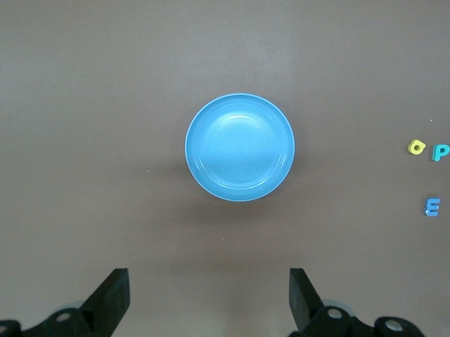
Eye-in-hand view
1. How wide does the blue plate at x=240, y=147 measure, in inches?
Around 8in across.
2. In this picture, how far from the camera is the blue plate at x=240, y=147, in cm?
Its depth is about 51cm.
